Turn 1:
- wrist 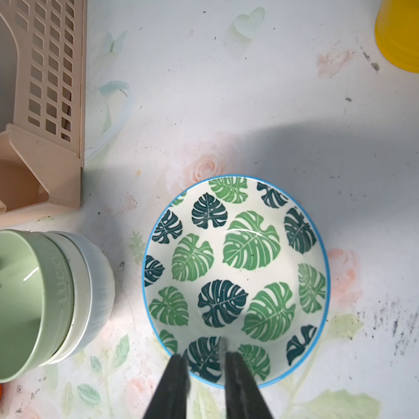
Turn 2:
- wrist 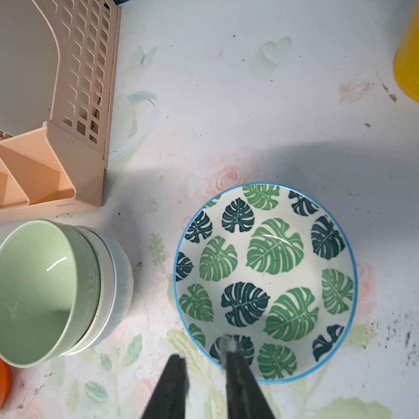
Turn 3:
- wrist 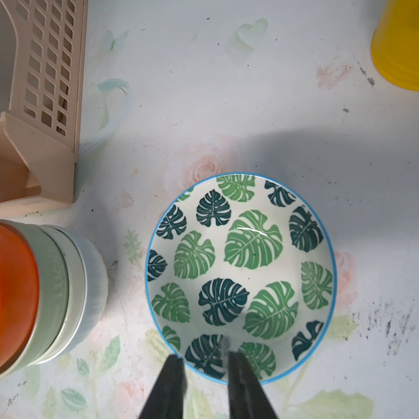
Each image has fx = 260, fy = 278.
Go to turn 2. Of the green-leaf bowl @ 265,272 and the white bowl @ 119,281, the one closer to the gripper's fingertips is the green-leaf bowl.
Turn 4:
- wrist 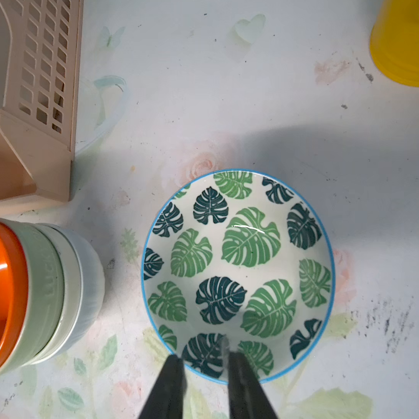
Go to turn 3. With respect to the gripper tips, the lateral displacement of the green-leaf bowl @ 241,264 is 3 cm to the right.
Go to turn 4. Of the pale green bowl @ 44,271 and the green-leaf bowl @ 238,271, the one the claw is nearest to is the green-leaf bowl.
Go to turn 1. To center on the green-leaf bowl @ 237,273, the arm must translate right.
